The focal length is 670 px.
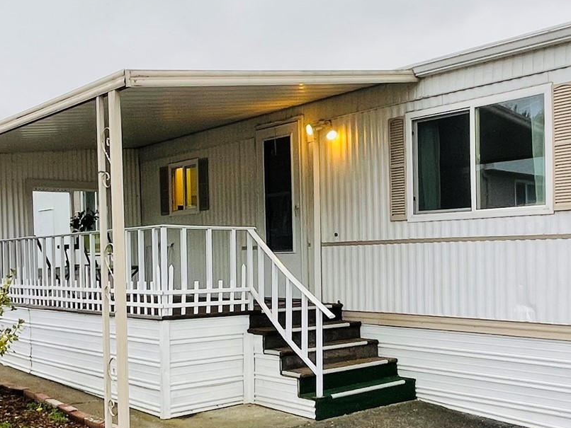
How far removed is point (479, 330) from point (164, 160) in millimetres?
5819

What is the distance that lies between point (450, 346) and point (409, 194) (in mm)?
1573

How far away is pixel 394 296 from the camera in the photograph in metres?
6.85

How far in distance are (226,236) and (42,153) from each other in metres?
3.21

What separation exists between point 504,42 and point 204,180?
491 centimetres

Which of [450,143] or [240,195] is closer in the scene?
[450,143]

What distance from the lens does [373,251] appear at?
23.2 ft

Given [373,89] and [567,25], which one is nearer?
[567,25]

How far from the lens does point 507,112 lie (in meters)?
5.88

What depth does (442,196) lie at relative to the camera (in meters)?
6.39

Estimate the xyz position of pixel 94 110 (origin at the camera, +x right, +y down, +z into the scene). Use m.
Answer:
(-1.83, -0.99, 6.81)

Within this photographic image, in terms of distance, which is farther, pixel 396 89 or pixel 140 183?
pixel 140 183

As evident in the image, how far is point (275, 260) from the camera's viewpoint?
20.8ft

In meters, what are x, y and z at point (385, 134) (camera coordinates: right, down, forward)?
(1.05, -0.83, 6.94)

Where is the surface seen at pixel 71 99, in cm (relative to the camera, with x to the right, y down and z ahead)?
(-175, -94, 582)

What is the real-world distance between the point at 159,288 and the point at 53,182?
15.8 feet

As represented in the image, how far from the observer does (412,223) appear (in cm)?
663

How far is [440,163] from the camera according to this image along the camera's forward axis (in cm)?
643

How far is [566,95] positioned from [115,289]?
12.9ft

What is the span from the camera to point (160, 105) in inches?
276

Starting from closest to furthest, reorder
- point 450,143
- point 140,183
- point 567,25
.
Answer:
point 567,25, point 450,143, point 140,183

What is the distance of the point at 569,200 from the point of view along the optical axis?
5.34 m

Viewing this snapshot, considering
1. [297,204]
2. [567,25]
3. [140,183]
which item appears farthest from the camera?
[140,183]
